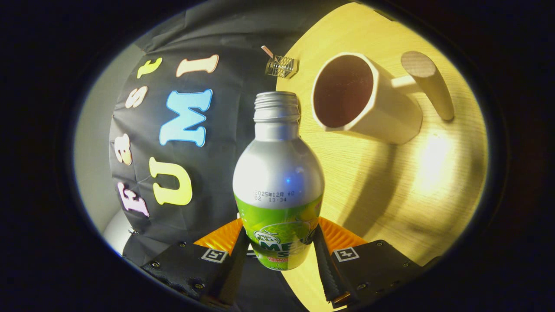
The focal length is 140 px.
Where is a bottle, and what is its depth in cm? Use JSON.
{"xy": [278, 174], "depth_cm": 7.7}
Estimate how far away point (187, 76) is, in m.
0.557
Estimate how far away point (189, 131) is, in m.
0.634
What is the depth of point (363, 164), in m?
0.210
